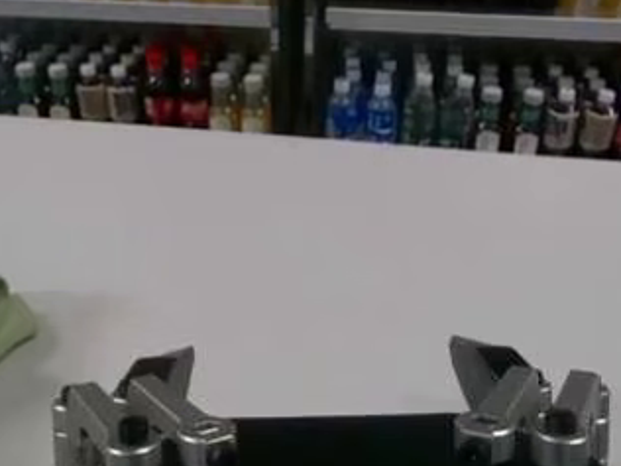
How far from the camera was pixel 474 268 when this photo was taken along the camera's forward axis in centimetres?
43.7

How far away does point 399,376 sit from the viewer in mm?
356

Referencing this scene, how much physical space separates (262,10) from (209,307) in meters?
0.95

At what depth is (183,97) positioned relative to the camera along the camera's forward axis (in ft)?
4.47

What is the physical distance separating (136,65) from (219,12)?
26.1 centimetres

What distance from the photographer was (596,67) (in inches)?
53.57

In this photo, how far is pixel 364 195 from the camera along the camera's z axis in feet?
1.67

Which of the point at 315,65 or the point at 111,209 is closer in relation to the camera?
the point at 111,209

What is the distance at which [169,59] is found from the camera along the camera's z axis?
1.38 meters

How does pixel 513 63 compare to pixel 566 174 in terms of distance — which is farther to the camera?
pixel 513 63

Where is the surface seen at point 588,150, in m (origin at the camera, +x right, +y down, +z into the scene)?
(0.555, -0.165, 1.293)

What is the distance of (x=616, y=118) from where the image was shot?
1.26 meters

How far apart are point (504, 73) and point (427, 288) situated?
110.5 centimetres

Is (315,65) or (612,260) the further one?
(315,65)

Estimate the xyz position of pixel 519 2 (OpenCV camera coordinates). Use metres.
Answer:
(0.392, -0.430, 1.206)

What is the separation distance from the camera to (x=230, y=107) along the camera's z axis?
136.8 centimetres

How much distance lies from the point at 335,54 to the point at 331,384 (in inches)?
47.77
